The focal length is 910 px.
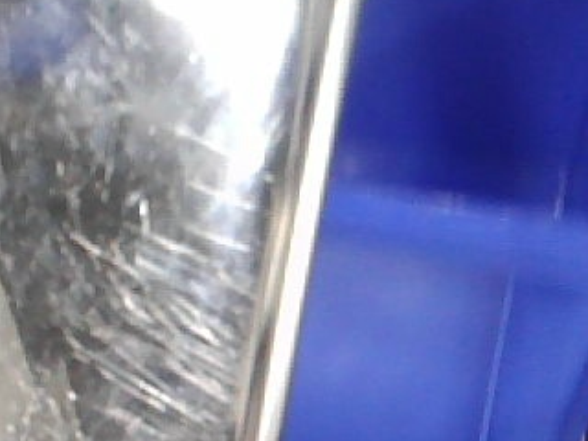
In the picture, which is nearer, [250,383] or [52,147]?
[250,383]

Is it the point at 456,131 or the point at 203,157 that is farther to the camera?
the point at 456,131

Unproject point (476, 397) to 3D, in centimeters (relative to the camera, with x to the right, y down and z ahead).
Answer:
(7.1, 6.9, 35.8)

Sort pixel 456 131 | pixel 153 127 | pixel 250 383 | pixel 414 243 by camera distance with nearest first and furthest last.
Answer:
1. pixel 250 383
2. pixel 153 127
3. pixel 414 243
4. pixel 456 131

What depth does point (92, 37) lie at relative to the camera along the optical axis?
0.527 feet

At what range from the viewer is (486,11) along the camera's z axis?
599mm

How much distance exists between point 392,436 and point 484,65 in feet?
1.06

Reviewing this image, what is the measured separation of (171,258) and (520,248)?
17.2 cm

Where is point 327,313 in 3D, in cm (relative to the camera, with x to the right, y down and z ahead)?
(1.2, 3.4, 33.5)

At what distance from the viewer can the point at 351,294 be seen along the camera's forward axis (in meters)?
0.33

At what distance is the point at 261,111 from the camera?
0.472 feet

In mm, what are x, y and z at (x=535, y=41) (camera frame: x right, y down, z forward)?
(153, -114, 606)

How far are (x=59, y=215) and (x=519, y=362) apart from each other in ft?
0.73

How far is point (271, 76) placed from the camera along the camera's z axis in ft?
0.47

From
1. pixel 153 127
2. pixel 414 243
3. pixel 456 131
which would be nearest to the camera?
pixel 153 127

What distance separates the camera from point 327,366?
0.36 meters

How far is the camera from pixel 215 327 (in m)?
0.15

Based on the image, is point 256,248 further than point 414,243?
No

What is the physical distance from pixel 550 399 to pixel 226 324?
0.23 metres

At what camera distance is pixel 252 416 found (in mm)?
113

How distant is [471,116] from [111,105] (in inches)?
20.68

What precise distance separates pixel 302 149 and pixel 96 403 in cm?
6.0

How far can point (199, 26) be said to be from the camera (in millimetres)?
151
